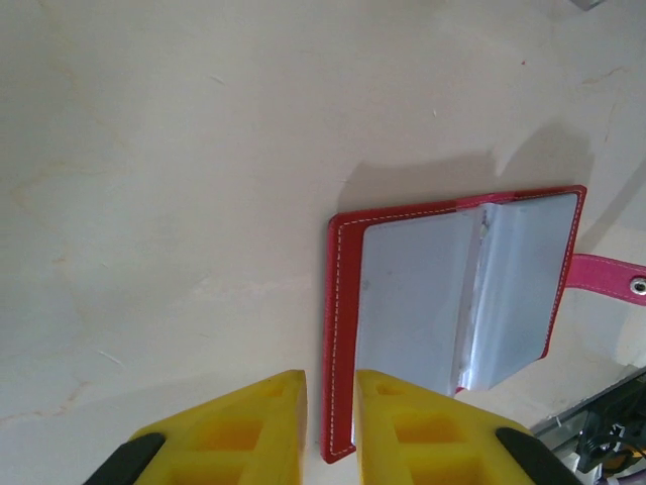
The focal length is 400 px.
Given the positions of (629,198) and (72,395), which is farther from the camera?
(629,198)

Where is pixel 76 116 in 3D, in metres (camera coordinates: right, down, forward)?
(-0.056, -0.028, 0.088)

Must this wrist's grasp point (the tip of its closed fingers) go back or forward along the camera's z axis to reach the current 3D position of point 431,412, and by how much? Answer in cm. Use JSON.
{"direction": "back", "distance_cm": 2.4}

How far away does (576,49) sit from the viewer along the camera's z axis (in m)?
0.177

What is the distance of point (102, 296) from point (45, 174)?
3.3cm

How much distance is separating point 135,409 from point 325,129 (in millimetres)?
101

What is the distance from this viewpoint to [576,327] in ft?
0.862

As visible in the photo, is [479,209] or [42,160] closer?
[42,160]

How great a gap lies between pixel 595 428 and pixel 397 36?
355mm

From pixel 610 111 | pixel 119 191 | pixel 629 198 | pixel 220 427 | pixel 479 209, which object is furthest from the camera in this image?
pixel 629 198

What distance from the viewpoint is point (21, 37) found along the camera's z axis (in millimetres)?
80

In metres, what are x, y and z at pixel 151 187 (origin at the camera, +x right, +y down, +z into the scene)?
(-0.044, -0.014, 0.101)

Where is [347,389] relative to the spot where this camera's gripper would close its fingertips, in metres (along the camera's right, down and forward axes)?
(0.008, 0.021, 0.057)

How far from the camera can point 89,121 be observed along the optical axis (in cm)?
9.0

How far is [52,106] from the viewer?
0.086m

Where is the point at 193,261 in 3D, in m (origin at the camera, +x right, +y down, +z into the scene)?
(-0.037, 0.005, 0.112)

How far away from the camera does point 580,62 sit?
0.595ft

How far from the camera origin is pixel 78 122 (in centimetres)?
8.9

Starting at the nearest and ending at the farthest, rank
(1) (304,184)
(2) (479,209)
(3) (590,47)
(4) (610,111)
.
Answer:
1. (1) (304,184)
2. (2) (479,209)
3. (3) (590,47)
4. (4) (610,111)

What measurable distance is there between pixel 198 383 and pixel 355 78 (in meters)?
0.107

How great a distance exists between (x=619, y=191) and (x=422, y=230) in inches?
6.84

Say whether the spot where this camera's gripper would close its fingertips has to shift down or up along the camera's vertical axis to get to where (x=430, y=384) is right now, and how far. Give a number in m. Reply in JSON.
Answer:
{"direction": "down", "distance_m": 0.029}

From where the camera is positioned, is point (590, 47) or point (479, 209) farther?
point (590, 47)

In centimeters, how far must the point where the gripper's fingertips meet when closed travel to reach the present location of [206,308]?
4.7

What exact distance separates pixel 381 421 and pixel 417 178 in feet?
0.331

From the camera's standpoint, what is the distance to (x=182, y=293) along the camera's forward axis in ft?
0.371

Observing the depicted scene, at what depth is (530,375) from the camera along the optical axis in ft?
0.807
